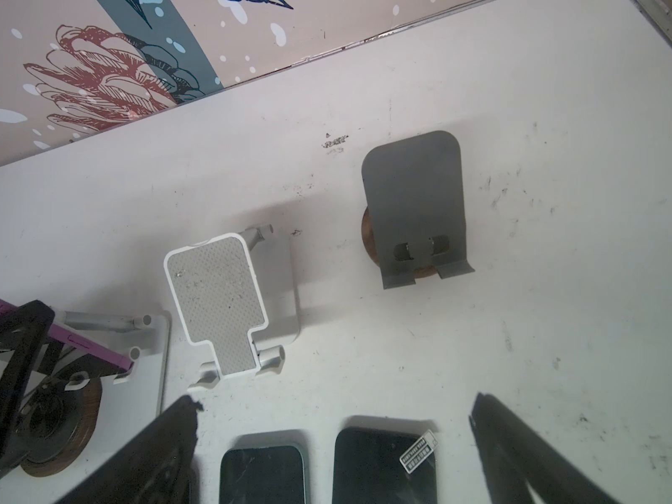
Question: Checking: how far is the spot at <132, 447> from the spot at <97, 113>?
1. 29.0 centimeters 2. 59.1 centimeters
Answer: 2

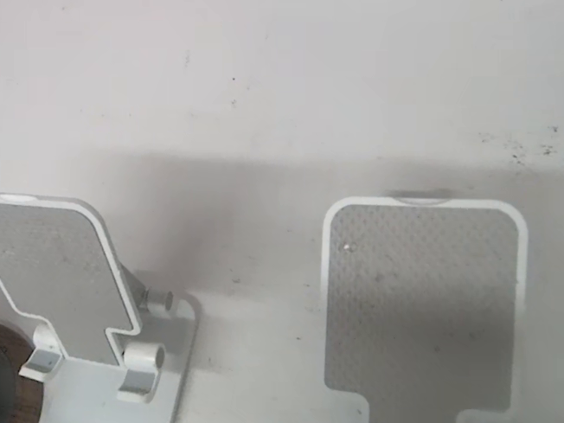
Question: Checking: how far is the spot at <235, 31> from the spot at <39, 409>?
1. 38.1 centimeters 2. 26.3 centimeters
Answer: 2

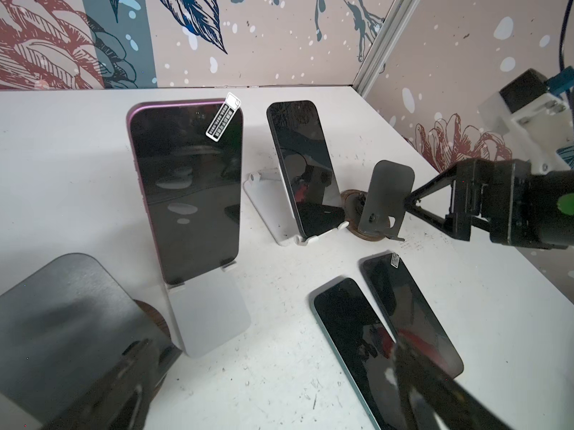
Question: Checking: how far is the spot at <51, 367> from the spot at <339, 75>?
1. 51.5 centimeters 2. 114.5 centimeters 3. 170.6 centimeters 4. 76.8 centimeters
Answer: 4

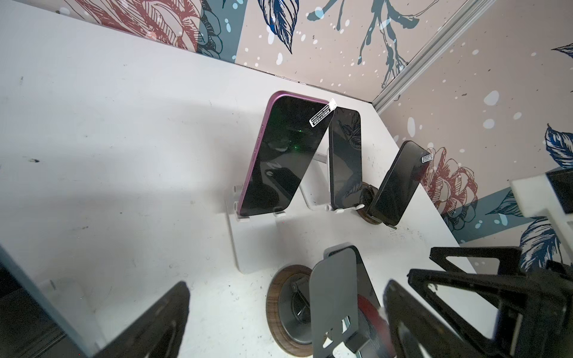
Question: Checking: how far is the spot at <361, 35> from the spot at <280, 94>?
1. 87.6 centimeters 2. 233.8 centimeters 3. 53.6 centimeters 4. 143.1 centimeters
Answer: 3

